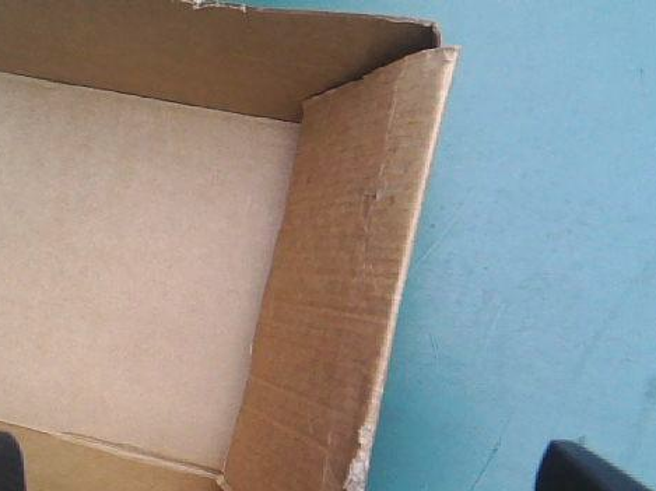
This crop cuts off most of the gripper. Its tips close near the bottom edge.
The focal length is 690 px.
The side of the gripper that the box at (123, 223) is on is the left.
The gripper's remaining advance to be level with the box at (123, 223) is 230 mm.
